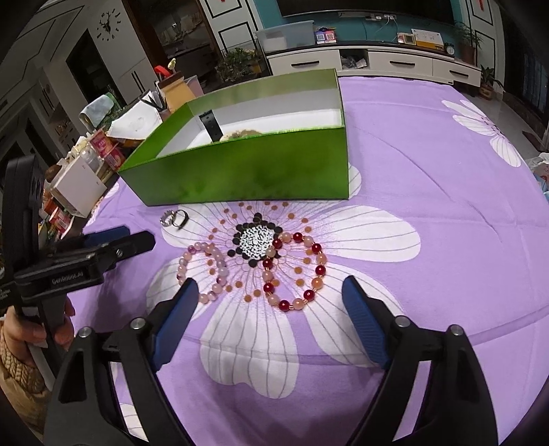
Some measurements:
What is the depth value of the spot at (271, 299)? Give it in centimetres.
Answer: Maybe 14.7 centimetres.
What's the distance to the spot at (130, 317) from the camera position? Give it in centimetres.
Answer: Around 16.7 centimetres.
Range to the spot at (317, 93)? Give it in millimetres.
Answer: Somewhere near 279 millimetres.
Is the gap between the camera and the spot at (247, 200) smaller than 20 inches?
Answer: Yep.
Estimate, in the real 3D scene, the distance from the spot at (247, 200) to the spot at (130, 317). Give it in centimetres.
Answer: Roughly 17.8 centimetres in a straight line.
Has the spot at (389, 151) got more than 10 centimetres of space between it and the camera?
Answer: Yep.
